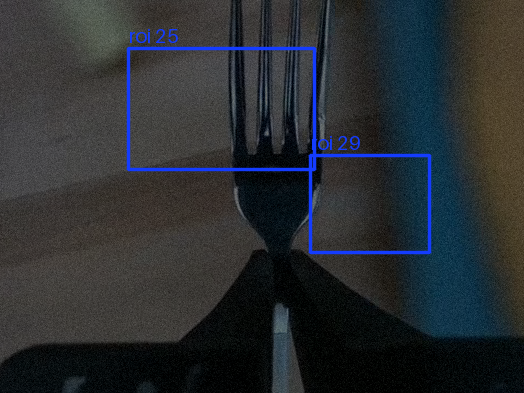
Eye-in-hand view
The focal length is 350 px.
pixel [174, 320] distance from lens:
14.9 cm
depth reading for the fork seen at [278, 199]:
10.0 cm
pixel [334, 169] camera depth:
14.9 cm
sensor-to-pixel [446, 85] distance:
14.9 cm
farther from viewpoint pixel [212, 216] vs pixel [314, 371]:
Pixel [212, 216]
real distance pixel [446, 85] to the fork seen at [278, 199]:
9.7 cm
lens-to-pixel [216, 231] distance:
14.5 cm
